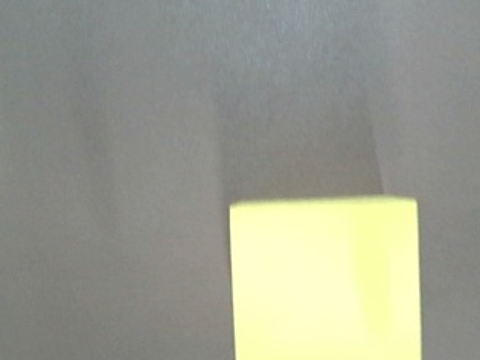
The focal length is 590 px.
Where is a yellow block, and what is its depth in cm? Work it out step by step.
Pixel: (325, 269)
Endpoints: (234, 300), (418, 293)
Span in pixels = sqrt((418 - 234)^2 + (300 - 293)^2) = 184 px
Physical span ≈ 6.1 cm
Depth = focal length * physical span / span in pixels = 590 * 6.1 / 184 = 19.6 cm
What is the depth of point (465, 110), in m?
0.245
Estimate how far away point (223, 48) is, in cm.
24.2
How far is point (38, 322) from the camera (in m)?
0.253
